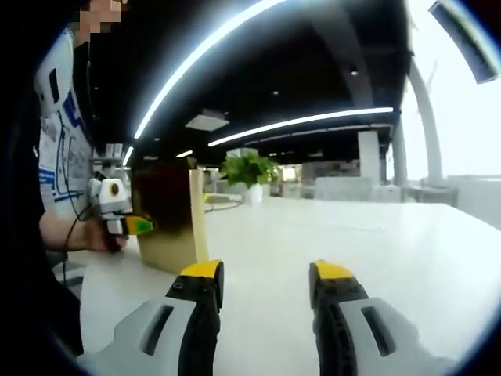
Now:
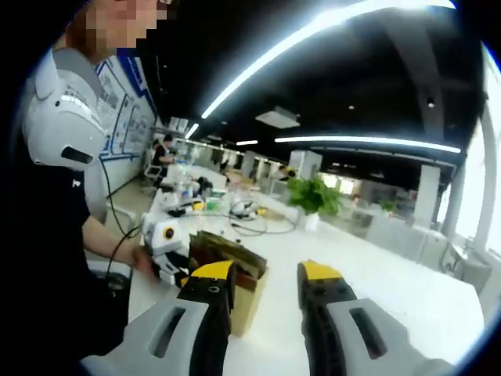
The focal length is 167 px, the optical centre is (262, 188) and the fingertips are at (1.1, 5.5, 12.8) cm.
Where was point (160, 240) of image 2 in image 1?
[107, 196]
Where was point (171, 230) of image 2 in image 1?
[116, 186]
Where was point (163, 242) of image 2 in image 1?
[109, 198]
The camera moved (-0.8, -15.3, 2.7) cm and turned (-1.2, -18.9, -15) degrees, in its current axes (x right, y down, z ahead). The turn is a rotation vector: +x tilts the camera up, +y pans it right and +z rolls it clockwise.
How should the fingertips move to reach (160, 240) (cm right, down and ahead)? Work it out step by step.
Match in image 1: (107, 196)
Lens distortion: too large to triangulate
Depth by eye: about 26.0 cm
Right of the camera: about -19.2 cm
Down from the camera: about 9.8 cm
From the fingertips = (right, down, depth) - fingertips = (-19.2, 9.8, 26.0) - (1.1, 5.5, 12.8) = (-20.3, 4.3, 13.2) cm
Between the fingers? no
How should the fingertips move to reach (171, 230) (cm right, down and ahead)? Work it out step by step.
Match in image 1: (116, 186)
Lens distortion: too large to triangulate
Depth by eye: about 28.0 cm
Right of the camera: about -17.6 cm
Down from the camera: about 8.1 cm
From the fingertips = (right, down, depth) - fingertips = (-17.6, 8.1, 28.0) - (1.1, 5.5, 12.8) = (-18.7, 2.6, 15.2) cm
Between the fingers? no
